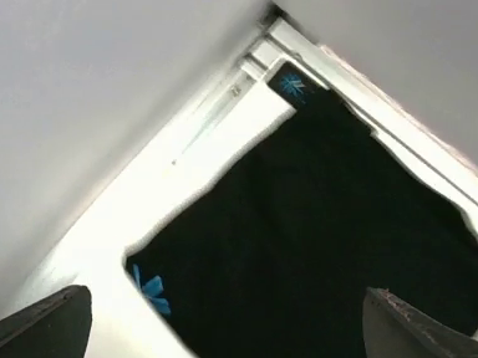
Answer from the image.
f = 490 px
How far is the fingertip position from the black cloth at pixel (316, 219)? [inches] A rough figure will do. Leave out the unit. 12
